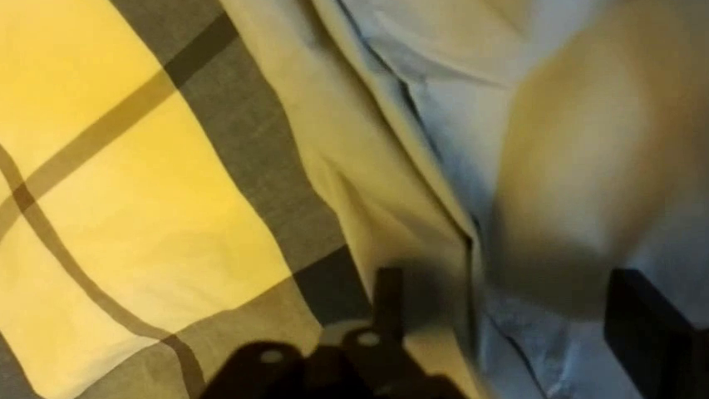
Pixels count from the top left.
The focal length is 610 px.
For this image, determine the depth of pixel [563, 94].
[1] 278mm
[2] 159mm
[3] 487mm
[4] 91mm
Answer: 2
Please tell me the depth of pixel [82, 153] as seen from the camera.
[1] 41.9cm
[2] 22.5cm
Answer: 2
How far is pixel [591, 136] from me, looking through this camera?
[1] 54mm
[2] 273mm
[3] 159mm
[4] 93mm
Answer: 3
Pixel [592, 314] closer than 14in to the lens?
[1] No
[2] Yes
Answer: 2
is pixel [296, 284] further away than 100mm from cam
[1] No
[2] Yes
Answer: 2
